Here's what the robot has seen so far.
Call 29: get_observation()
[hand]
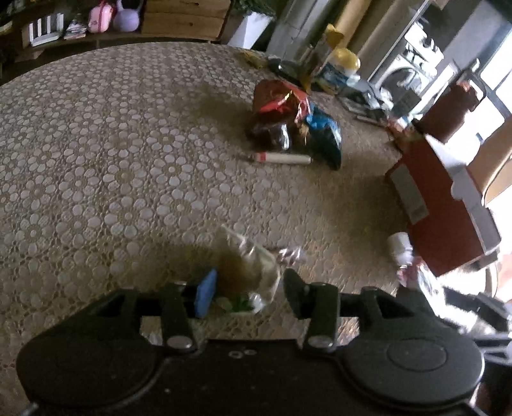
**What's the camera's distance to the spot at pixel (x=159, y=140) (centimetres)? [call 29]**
about 23.6cm

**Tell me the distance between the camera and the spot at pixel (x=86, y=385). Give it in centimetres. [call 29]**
about 3.5cm

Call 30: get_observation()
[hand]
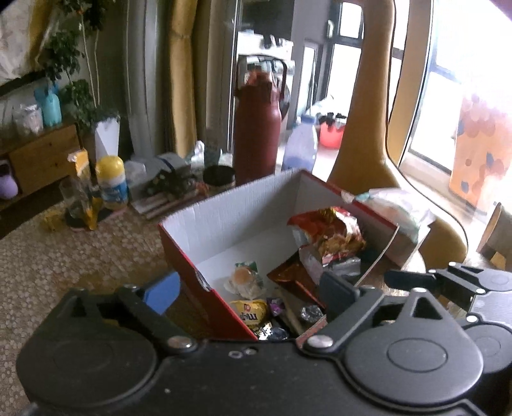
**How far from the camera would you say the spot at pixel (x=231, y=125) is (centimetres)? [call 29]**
about 28.6cm

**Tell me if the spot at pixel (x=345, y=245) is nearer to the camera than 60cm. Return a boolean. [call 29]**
true

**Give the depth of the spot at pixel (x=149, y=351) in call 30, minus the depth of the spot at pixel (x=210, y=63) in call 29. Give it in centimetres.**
-30.7cm

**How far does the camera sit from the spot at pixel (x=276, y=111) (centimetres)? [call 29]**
about 27.4cm

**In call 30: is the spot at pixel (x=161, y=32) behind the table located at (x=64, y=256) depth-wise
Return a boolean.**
true

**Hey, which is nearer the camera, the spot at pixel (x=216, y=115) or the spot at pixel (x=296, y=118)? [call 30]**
the spot at pixel (x=216, y=115)

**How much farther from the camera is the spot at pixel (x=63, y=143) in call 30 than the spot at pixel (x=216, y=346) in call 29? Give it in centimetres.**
101.1cm

